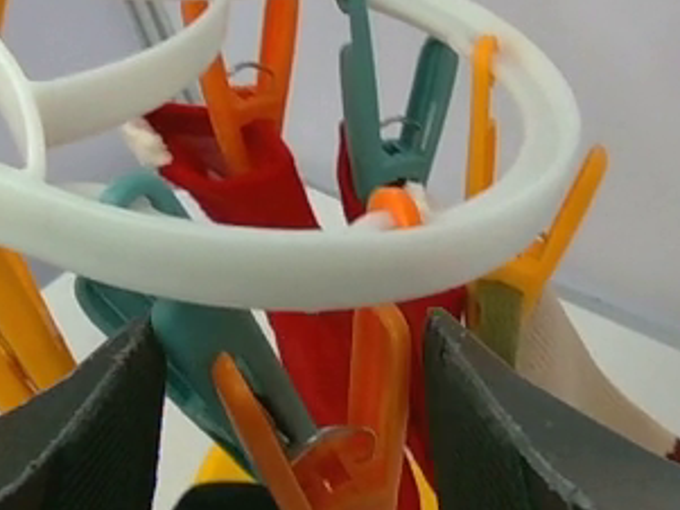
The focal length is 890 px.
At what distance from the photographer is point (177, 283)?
123 millimetres

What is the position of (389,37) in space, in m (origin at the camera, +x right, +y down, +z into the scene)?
(0.040, -0.179, 0.718)

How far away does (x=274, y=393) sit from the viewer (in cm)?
15.4

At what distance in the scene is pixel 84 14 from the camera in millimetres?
914

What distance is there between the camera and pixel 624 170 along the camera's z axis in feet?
2.060

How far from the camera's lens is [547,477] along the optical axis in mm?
82

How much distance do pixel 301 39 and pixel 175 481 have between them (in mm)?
404

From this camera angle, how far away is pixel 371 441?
158 mm

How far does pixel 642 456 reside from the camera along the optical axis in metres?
0.090

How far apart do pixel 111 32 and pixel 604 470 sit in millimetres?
938

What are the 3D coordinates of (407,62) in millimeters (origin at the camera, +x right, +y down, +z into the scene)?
(55, -158, 718)

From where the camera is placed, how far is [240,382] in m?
0.146

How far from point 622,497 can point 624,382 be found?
2.009 ft

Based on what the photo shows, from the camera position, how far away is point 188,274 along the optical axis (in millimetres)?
123

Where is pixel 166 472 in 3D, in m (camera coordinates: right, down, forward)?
(-0.136, 0.169, 0.691)

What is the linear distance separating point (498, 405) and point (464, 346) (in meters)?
0.025
